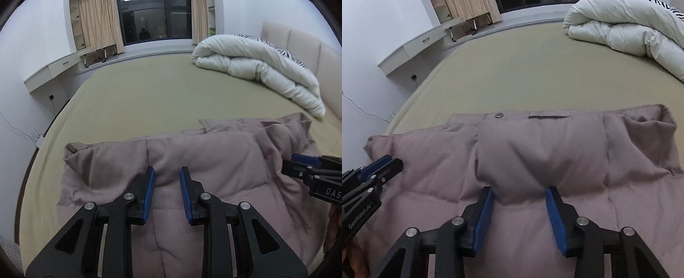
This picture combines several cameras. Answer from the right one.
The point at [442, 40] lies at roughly 1.81 m from the camera.
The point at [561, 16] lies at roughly 1.58 m from the camera.
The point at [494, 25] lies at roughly 2.00 m from the camera.
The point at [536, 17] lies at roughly 1.86 m from the camera.
